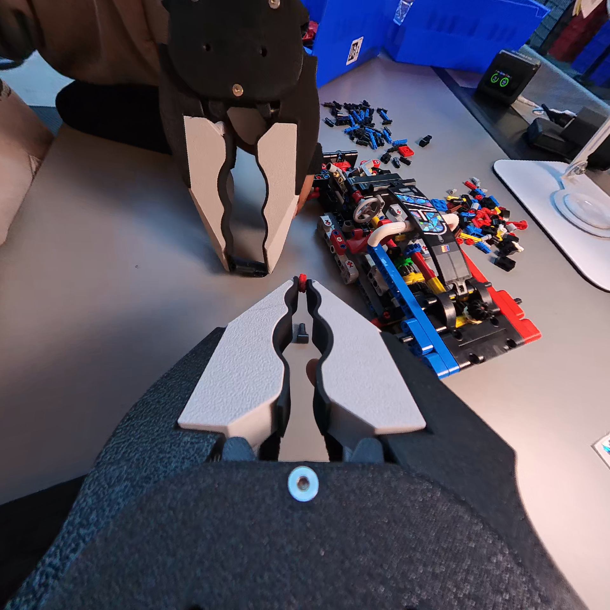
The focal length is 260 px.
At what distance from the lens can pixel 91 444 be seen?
0.143 meters

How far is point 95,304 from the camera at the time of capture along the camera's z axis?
0.596ft

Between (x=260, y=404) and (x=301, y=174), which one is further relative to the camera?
(x=301, y=174)

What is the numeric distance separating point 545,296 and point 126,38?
0.444 metres

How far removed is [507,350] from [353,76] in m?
0.510

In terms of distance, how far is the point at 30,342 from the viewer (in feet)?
0.535

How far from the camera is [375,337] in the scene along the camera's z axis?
0.301 feet

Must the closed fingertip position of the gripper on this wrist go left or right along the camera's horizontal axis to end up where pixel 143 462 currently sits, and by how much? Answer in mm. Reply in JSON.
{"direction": "left", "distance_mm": 35}

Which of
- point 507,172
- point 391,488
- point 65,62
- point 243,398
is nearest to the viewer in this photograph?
point 391,488

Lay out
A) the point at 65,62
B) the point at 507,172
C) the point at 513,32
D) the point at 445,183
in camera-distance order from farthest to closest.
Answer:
the point at 513,32
the point at 507,172
the point at 445,183
the point at 65,62

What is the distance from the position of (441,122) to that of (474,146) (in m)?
0.069

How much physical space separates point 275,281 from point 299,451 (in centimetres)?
12.6

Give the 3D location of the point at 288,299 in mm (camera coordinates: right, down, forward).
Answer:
(-8, -3, 116)

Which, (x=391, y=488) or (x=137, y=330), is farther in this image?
(x=137, y=330)

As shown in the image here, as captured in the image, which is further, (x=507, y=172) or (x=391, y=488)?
(x=507, y=172)

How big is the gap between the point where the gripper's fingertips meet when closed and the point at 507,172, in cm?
38.6

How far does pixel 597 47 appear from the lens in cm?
299.5

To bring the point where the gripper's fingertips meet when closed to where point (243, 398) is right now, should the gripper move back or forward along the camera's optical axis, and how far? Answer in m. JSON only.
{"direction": "back", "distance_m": 0.082}

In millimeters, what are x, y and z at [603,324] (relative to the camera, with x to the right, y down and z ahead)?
(290, 19, 249)

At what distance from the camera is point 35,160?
235mm

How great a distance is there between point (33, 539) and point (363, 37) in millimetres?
653

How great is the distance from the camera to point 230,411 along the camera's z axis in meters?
0.067

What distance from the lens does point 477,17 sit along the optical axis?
1.523ft

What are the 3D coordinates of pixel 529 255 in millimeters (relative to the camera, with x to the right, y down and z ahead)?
(247, -54, 282)

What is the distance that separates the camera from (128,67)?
22.9cm

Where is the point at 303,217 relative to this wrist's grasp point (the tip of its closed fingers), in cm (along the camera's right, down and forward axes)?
(-0.1, -7.4, 10.5)

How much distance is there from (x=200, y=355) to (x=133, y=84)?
0.351m
